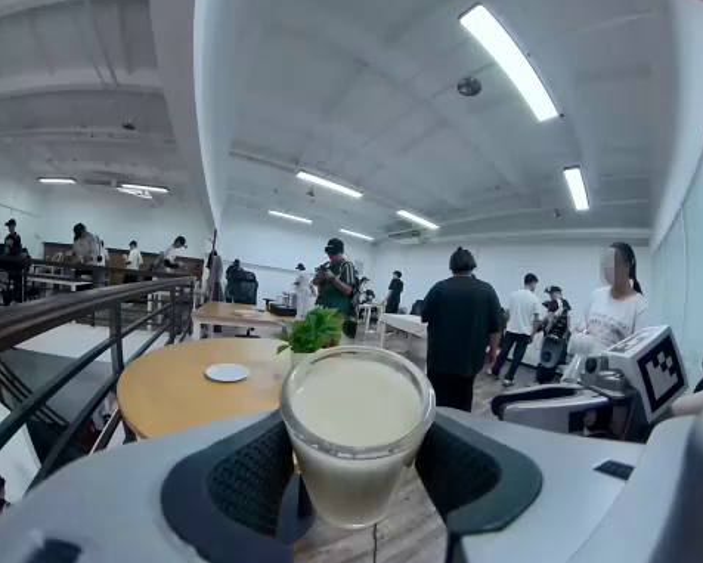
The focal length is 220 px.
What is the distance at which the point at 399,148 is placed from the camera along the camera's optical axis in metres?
3.663

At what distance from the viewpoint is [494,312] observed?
55.82 inches

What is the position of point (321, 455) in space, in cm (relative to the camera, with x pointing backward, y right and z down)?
(-6.2, -1.0, 5.8)

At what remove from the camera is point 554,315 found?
3038mm

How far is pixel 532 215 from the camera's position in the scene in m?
4.057

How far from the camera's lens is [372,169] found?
4.424 m

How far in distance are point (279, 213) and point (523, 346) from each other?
656.8cm

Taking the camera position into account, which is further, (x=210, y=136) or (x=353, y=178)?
(x=353, y=178)

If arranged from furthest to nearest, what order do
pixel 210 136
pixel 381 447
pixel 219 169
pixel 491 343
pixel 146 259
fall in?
pixel 146 259 → pixel 219 169 → pixel 210 136 → pixel 491 343 → pixel 381 447

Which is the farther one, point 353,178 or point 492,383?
point 353,178

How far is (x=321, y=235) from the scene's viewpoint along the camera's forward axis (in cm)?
717.4

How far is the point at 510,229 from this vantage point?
4.439 metres

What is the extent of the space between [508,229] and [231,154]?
6148 millimetres

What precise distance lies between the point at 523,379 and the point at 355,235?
581.6cm

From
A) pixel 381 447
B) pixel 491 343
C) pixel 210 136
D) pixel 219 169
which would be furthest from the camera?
pixel 219 169

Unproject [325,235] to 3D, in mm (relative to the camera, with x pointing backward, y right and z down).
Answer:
(-7225, -841, -1504)

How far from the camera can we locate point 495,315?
4.641 feet

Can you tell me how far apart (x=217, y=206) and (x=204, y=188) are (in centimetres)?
211.0

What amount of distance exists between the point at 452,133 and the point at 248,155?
146.76 inches

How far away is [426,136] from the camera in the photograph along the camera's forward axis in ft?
10.648

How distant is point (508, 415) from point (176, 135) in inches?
94.34

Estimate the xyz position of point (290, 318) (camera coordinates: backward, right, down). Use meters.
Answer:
(-2.177, -0.618, 0.367)

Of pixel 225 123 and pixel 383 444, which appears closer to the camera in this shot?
pixel 383 444
